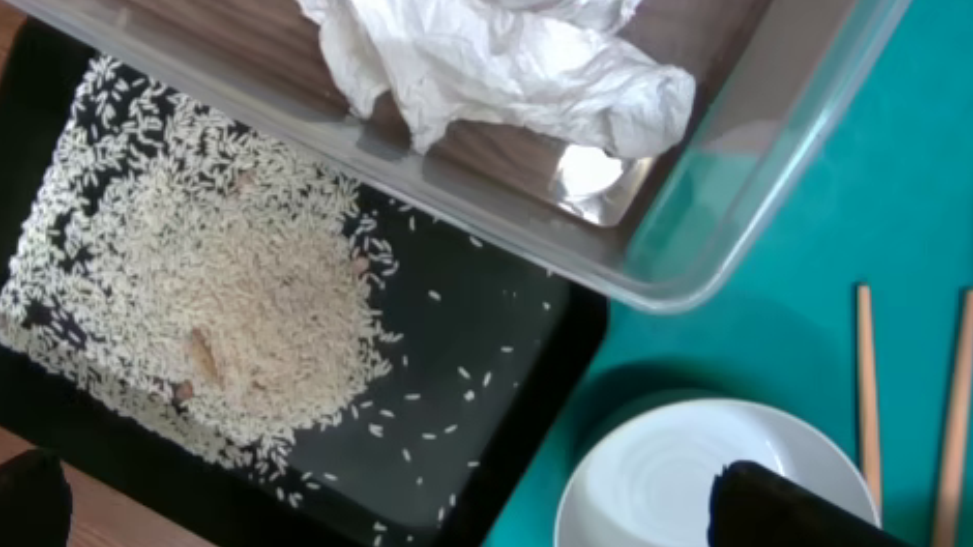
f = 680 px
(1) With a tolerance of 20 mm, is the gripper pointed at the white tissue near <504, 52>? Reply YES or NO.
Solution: NO
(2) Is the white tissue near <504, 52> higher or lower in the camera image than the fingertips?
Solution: In the camera image, the white tissue near <504, 52> appears higher than the fingertips.
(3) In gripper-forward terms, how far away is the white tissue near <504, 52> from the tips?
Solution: The white tissue near <504, 52>: 178 mm.
